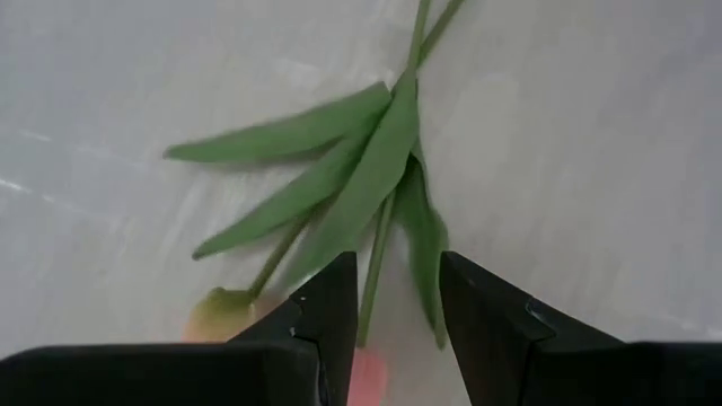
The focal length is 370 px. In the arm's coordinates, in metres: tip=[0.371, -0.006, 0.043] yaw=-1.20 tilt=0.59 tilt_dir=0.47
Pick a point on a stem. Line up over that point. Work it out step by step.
Stem: pixel (387, 208)
Spot straight below the gripper: (396, 276)
Error right in the picture ≈ -0.004 m
Error up in the picture ≈ 0.028 m
Picture right, in the arm's axes = (cos(yaw), sin(yaw)) = (cos(-1.20), sin(-1.20)) = (0.362, -0.932)
Picture up, in the arm's axes = (-sin(yaw), cos(yaw)) = (0.932, 0.362)
Move = error right × picture right + error up × picture up = -0.004 × (0.362, -0.932) + 0.028 × (0.932, 0.362) = (0.025, 0.014) m
New position = tip + move = (0.371, -0.006) + (0.025, 0.014) = (0.396, 0.008) m
Length of the move = √(0.025² + 0.014²) = 0.029 m
Lined up already (within 0.02 m)? 0.029 ≥ 0.02, so no
